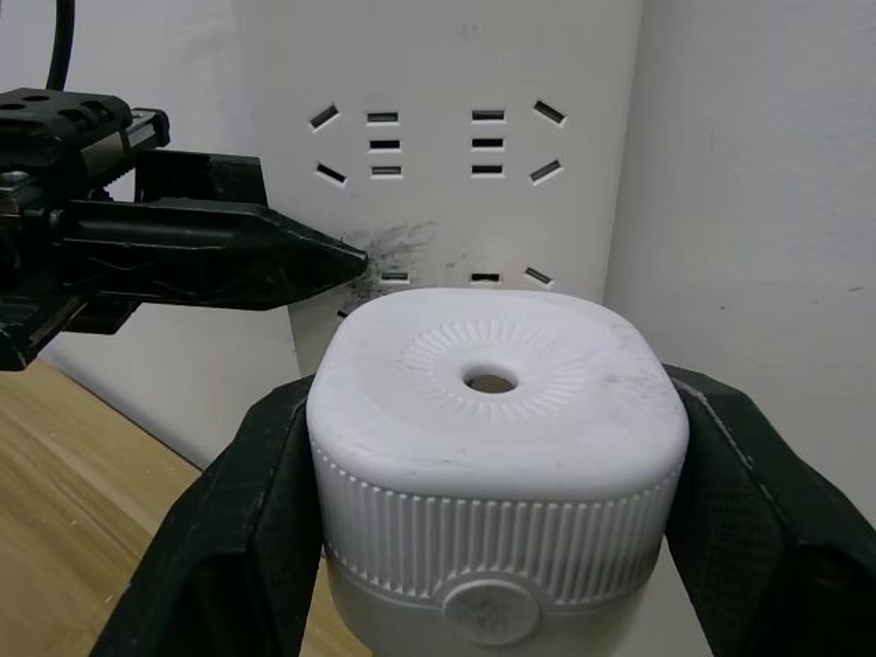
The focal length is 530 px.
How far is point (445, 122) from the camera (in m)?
0.13
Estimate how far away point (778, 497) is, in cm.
6.0
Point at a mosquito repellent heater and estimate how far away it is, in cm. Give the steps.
Position in the image: (496, 412)
Opposite edges: (315, 472), (680, 472)
Apparent size = 680 - 315 = 365 px
Physical size ≈ 4.9 cm
Distance from the camera = focal length · physical size / apparent size = 530 · 4.9 / 365 = 7.1 cm
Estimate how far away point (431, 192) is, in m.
0.14
